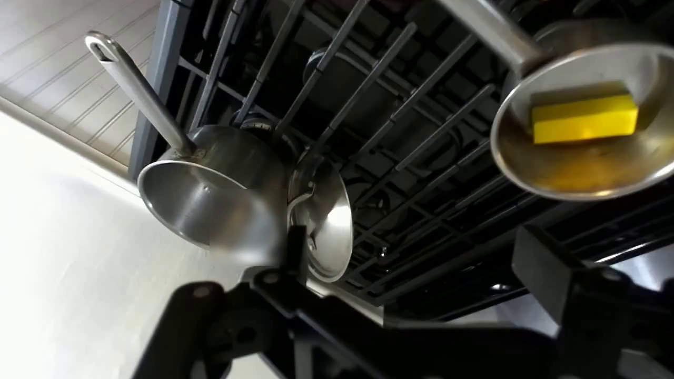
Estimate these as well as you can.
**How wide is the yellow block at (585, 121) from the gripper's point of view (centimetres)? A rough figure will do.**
4

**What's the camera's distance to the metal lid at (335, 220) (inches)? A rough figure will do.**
20

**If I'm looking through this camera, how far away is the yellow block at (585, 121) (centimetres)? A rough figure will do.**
35

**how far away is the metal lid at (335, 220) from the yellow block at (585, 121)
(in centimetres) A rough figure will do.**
29

